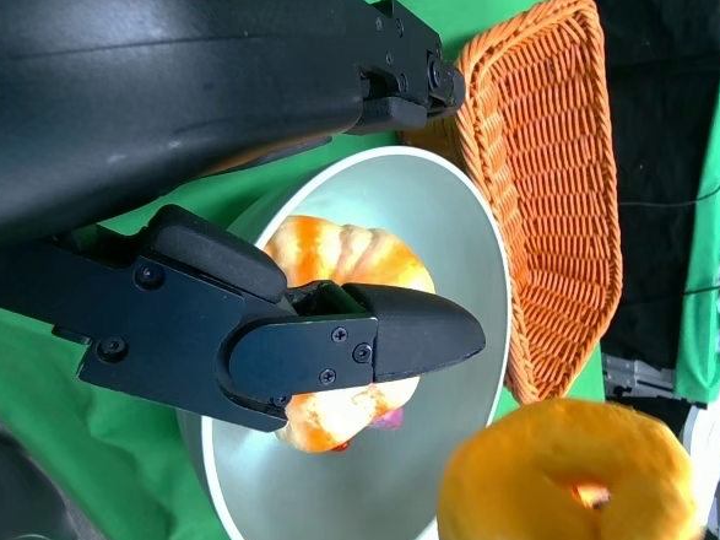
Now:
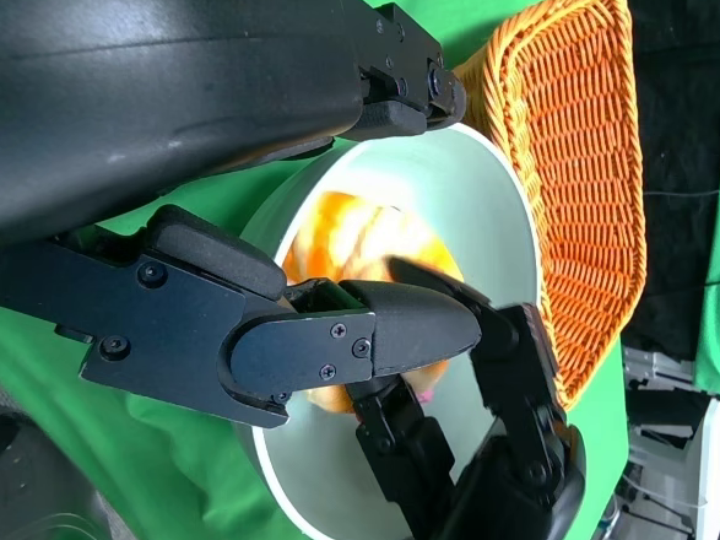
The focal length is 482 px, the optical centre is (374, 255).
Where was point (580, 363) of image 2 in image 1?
[557, 375]
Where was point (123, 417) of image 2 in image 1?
[85, 438]
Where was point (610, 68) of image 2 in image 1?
[583, 82]
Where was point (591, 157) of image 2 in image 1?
[567, 170]
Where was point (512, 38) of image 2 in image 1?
[482, 54]
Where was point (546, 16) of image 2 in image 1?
[516, 32]
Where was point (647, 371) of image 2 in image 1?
[628, 379]
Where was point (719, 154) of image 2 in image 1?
[695, 165]
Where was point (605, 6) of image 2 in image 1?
[577, 22]
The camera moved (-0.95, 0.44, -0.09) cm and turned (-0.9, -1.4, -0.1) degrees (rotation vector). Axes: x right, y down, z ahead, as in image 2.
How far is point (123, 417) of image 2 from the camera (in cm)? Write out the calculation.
Match in image 1: (85, 438)
Lens distortion: small
With the camera's turn undone = (85, 438) rotated by (0.9, 1.4, 0.1) degrees = (102, 426)
Shift in x = 102 - 123 = -21 px
Pixels from centre = 102 - 374 = -272 px
Depth = (focal length · move right - pixels from centre · move ahead) / shift = (482 · (-0.95) - (-272) · (-0.09)) / (-21) = (-457.9 - 24.48) / (-21) = -482.38 / (-21) = 23.0 cm
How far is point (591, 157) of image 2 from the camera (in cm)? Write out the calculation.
Match in image 1: (567, 170)
Lens distortion: small
With the camera's turn undone = (567, 170) rotated by (0.9, 1.4, 0.1) degrees = (582, 162)
Shift in x = 582 - 591 = -9 px, too small to triangulate
Estimated depth ≈ 42.3 cm
